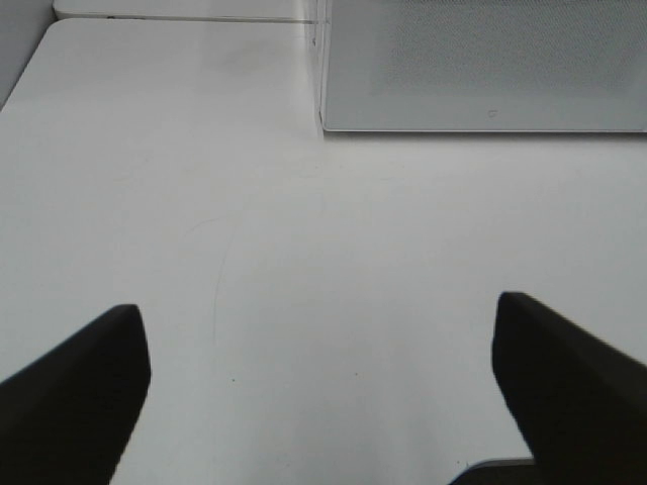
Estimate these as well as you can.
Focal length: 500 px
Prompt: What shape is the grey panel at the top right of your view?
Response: Rectangular

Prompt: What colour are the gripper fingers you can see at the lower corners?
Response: Black

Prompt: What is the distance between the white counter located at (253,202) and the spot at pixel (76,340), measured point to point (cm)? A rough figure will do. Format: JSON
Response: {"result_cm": 38}

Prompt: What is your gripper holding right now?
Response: Nothing

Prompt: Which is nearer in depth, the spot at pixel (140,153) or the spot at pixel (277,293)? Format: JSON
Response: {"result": "spot at pixel (277,293)"}

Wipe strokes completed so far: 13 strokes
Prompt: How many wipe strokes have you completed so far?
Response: 13 strokes

